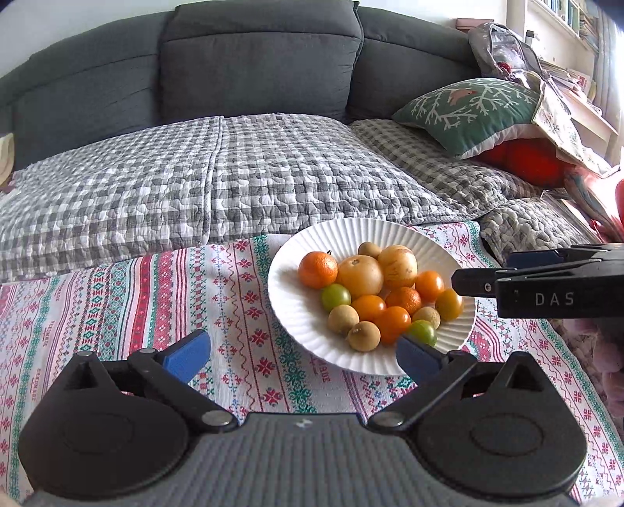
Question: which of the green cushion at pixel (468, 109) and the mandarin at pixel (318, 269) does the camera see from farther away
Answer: the green cushion

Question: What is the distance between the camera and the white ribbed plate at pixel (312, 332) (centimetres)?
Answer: about 24.7 centimetres

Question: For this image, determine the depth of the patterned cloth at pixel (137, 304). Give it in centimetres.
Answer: about 28.7 centimetres

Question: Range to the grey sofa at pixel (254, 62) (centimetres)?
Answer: about 64.5 centimetres

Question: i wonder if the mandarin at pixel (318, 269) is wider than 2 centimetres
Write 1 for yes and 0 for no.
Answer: 1

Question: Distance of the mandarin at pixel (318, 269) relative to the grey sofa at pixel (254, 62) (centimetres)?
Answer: about 68.6 centimetres

